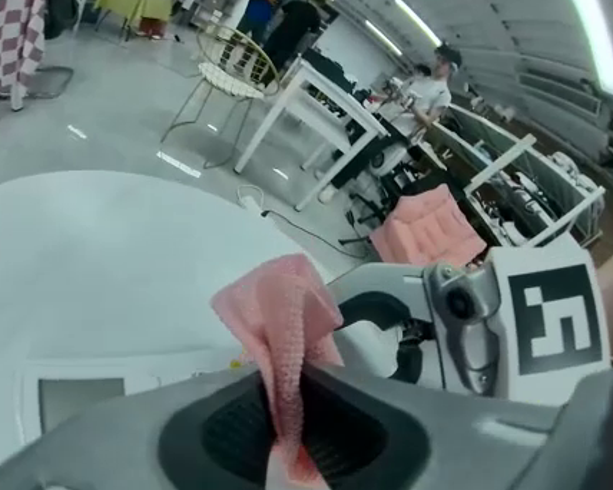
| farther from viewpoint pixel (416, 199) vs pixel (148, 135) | Pixel (416, 199) |
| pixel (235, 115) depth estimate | 1.75 m |
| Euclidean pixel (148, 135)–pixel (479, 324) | 1.52 m |
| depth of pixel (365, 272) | 0.15 m |
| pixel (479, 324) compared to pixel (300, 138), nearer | Pixel (479, 324) |
